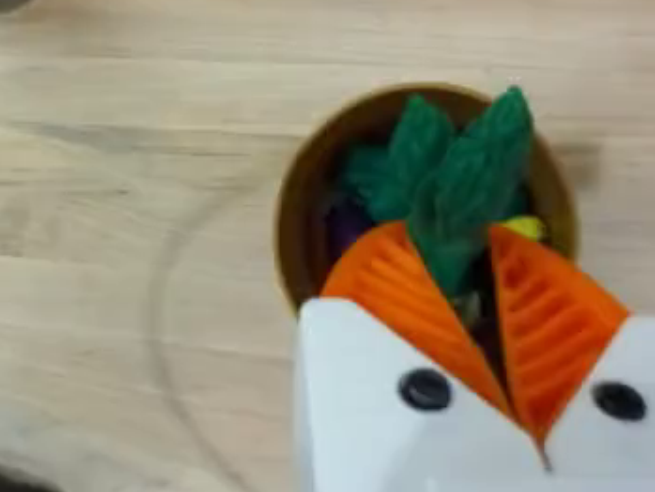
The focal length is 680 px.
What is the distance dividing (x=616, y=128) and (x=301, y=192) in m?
0.196

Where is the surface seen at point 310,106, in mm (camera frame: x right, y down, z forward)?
(-11, -90, 438)

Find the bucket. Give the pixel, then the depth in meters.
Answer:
(310, 216), 0.362 meters

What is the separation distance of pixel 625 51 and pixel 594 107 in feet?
0.125

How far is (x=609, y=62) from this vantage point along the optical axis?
416 mm

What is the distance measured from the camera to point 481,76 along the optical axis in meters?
0.426

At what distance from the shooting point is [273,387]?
418mm

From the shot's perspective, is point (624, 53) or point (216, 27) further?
point (216, 27)

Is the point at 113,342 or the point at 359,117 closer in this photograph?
the point at 359,117

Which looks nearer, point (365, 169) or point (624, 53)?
point (365, 169)

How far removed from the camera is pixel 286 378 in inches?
16.44

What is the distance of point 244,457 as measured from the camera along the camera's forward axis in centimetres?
41.4

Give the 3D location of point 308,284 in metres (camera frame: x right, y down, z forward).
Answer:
(-0.010, 0.020, 0.360)

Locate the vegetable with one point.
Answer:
(455,179)

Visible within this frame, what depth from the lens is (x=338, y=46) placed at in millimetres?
441

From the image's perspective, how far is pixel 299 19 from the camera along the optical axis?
17.55 inches

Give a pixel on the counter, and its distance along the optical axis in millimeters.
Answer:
[59, 143], 458 millimeters

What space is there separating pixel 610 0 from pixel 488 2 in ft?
0.229

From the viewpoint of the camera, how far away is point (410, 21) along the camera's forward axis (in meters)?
0.436
